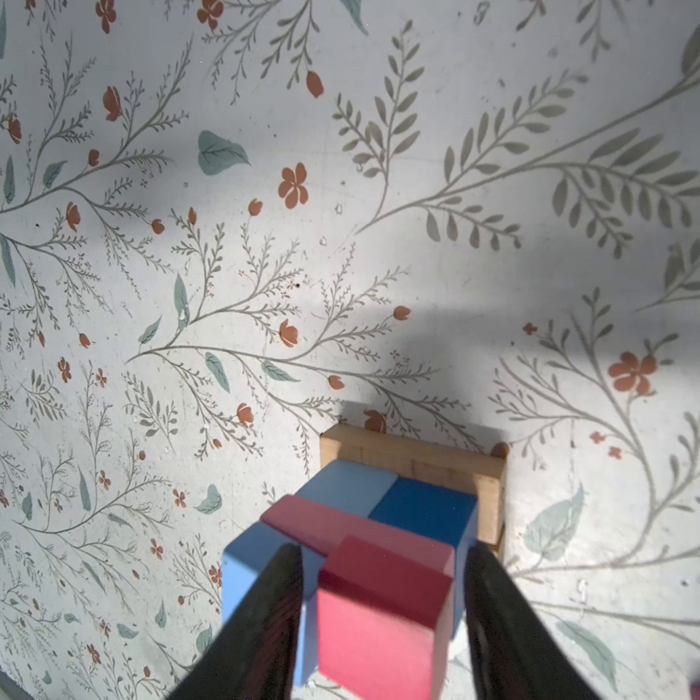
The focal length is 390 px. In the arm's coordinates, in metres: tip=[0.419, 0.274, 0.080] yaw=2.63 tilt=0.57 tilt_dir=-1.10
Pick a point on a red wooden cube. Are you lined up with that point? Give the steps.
Red wooden cube: at (387, 599)
Spot straight below the gripper: (380, 565)
Error right in the image ≈ 0.005 m
Error up in the image ≈ -0.004 m
Image right, in the arm's axes = (cos(yaw), sin(yaw)) = (cos(2.63), sin(2.63)) = (-0.872, 0.490)
Image up, in the arm's axes = (-sin(yaw), cos(yaw)) = (-0.490, -0.872)
Move = error right * image right + error up * image up = 0.005 * (-0.872, 0.490) + (-0.004) * (-0.490, -0.872) = (-0.002, 0.006) m
New position = tip + move = (0.419, 0.274) + (-0.002, 0.006) = (0.417, 0.280) m
Length of the move = sqrt((-0.002)^2 + 0.006^2) = 0.006 m
Lined up (within 0.02 m)? 0.006 < 0.02, so yes
